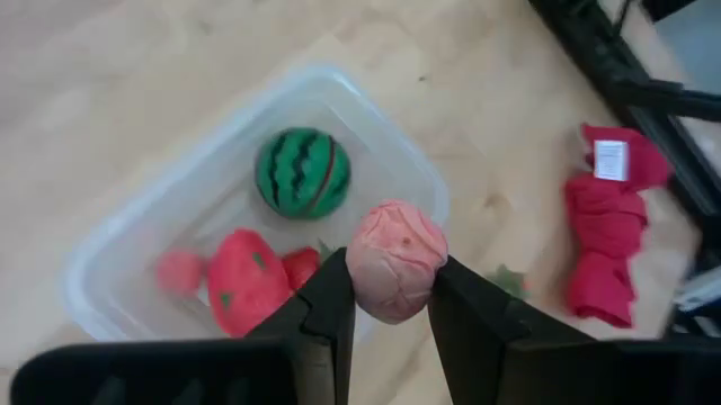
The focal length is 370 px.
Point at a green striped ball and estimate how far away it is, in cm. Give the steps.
Pixel: (301, 170)
Endpoints: (254, 170), (350, 176)
Span in the image = √((350 − 254)² + (176 − 170)²) = 96 px
Actual span ≈ 5.8 cm
Depth = focal length × actual span / span in the image = 370 × 5.8 / 96 = 22.4 cm
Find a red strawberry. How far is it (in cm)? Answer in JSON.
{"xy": [245, 280], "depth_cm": 20.2}
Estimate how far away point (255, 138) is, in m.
0.246
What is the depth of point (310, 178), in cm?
21.3
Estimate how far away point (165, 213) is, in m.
0.236
